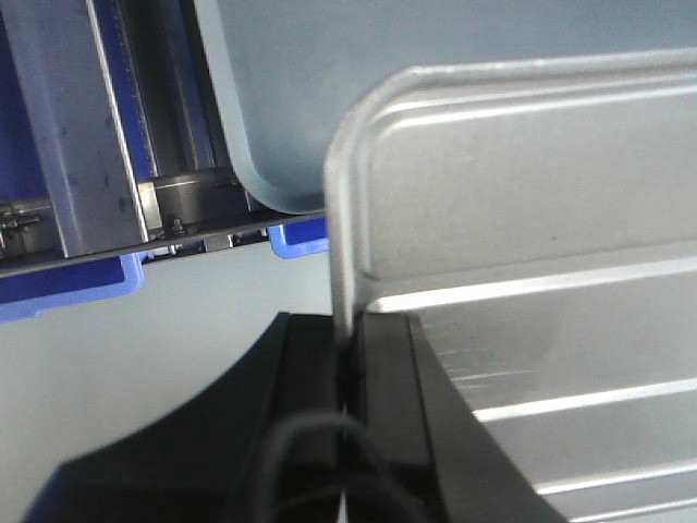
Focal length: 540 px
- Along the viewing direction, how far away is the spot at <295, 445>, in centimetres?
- 7.3 centimetres
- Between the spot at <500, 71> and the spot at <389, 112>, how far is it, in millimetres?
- 26 millimetres
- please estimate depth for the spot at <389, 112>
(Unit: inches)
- 4.6 inches
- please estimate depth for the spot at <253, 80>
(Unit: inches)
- 10.6 inches
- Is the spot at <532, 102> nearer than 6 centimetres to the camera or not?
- nope
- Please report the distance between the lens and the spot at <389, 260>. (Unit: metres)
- 0.127 metres
